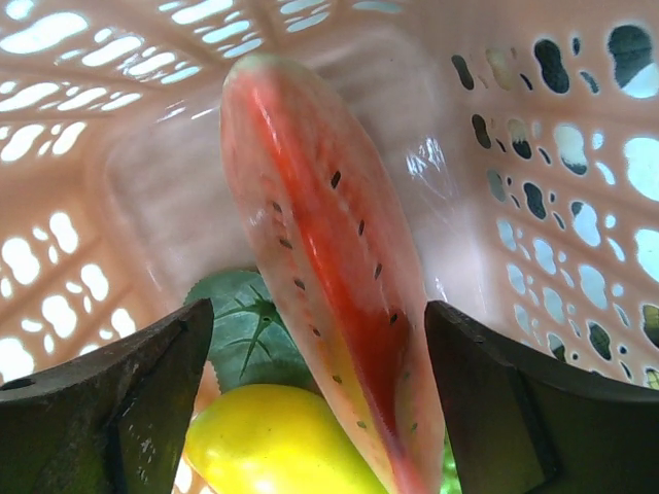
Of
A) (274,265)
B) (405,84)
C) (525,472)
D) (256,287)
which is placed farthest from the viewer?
(256,287)

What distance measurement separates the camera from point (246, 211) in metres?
0.13

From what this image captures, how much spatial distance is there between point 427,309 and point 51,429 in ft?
0.38

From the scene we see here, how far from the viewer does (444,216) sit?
7.15 inches

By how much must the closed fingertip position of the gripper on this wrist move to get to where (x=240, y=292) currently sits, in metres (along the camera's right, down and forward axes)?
(-0.036, -0.001, 0.031)

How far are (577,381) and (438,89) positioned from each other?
0.384ft

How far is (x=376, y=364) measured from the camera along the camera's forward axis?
113 mm

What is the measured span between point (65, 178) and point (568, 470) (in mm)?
174

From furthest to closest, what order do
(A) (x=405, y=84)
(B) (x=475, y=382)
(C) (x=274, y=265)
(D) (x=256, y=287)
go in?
(D) (x=256, y=287), (A) (x=405, y=84), (C) (x=274, y=265), (B) (x=475, y=382)

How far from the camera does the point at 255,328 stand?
7.30 inches

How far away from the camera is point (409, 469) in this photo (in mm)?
120

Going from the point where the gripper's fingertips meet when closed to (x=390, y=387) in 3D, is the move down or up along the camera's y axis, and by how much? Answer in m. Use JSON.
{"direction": "down", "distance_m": 0.020}

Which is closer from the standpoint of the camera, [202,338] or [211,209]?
[202,338]

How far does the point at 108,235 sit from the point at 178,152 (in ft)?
0.16

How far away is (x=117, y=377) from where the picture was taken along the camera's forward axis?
8.1 cm

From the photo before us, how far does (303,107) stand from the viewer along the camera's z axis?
9.9 centimetres

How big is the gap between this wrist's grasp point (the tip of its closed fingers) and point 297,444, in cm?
6.6

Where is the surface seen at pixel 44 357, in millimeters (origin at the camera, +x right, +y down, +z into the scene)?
(-91, 35, 128)

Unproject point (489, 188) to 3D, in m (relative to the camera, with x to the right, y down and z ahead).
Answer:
(0.066, -0.025, 0.166)

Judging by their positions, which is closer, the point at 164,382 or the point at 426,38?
the point at 164,382

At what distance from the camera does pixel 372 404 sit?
4.48 inches

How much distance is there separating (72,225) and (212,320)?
0.07 metres

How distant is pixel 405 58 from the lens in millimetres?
149

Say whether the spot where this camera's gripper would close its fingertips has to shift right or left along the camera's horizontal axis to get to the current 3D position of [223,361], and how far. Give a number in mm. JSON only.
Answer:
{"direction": "left", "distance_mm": 46}

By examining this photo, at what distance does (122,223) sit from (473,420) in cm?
15.4

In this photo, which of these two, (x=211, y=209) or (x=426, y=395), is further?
(x=211, y=209)

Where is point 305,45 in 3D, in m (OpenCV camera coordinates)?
(-0.009, -0.076, 0.149)
